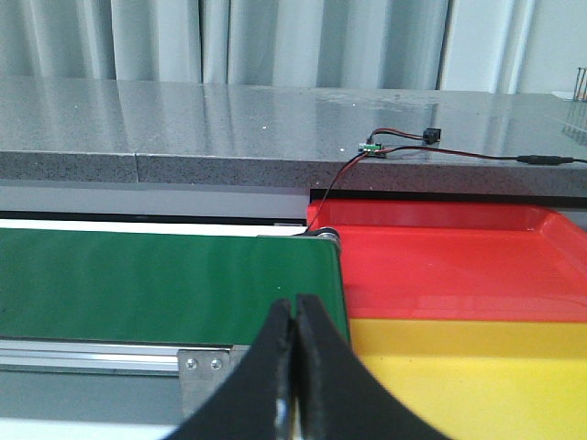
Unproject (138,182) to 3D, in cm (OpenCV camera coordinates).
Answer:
(-19.3, -3.4, 57.7)

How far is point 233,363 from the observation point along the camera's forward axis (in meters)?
0.29

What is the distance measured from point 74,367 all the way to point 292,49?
42.08 inches

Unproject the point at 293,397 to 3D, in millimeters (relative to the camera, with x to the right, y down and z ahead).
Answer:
(0, 36, 87)

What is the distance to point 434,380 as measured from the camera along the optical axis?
13.88 inches

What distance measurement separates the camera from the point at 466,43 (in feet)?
3.76

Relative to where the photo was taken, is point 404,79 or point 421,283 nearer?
point 421,283

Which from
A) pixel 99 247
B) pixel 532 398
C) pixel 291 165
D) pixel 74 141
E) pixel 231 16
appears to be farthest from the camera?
pixel 231 16

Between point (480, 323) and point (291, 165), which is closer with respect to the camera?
point (480, 323)

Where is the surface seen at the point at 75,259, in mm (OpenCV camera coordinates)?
(-179, 42, 378)

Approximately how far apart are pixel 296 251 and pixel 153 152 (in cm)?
27.0

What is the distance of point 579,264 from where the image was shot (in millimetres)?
505

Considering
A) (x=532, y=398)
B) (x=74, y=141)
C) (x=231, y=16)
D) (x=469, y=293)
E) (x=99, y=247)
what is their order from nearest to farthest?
(x=532, y=398) < (x=99, y=247) < (x=469, y=293) < (x=74, y=141) < (x=231, y=16)

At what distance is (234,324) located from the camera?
12.04 inches

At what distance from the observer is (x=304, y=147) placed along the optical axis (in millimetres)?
619

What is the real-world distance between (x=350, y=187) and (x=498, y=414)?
1.026ft

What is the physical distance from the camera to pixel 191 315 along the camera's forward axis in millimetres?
313

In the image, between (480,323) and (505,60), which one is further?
(505,60)

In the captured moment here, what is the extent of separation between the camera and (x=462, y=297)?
1.496 ft

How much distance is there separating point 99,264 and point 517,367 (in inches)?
13.75

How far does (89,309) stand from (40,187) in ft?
1.13

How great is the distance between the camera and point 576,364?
1.224ft

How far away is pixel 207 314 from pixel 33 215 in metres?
0.42
